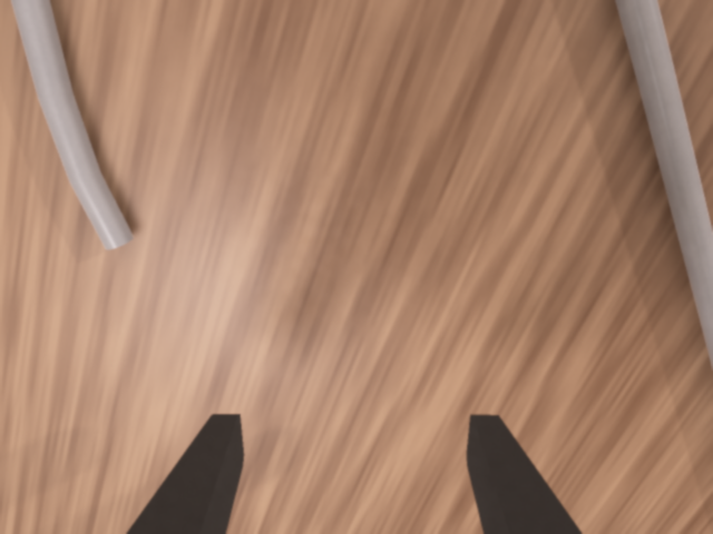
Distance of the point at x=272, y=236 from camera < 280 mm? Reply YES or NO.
YES
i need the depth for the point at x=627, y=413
~133 mm
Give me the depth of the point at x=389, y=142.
~109 mm
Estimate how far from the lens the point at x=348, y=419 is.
~136 mm
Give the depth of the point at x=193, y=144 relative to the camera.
~110 mm
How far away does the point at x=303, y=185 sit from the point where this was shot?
~113 mm
